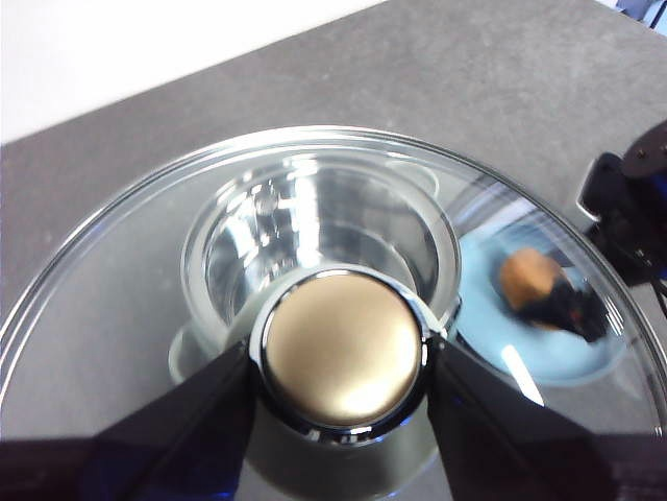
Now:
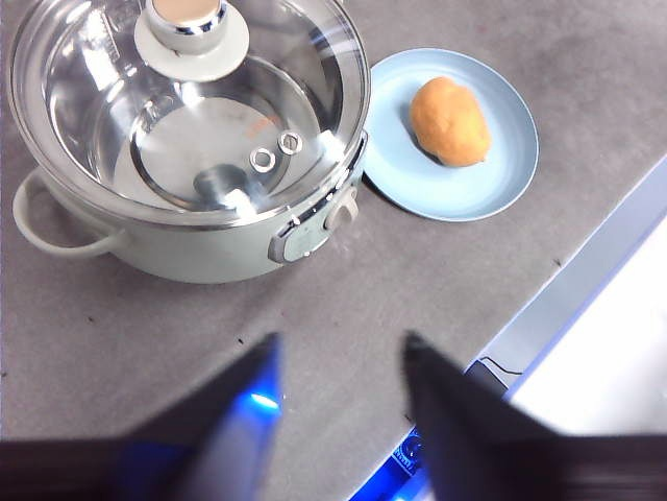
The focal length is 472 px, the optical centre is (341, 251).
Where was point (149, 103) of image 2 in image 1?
[275, 266]
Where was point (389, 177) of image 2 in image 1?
[480, 337]
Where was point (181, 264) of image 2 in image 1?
hidden
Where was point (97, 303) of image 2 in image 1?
hidden
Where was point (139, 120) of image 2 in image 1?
[265, 279]
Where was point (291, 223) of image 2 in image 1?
hidden
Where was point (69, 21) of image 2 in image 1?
[229, 209]
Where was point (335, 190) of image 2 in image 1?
hidden
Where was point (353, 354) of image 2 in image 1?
out of view
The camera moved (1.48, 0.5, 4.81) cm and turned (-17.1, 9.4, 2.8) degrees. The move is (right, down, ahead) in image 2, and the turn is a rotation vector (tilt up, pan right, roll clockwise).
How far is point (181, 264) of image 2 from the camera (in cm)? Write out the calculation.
Match in image 1: hidden, so can't triangulate
Estimated depth ≈ 34.7 cm
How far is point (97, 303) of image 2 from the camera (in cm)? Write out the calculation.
Match in image 1: hidden, so can't triangulate
Estimated depth ≈ 40.9 cm
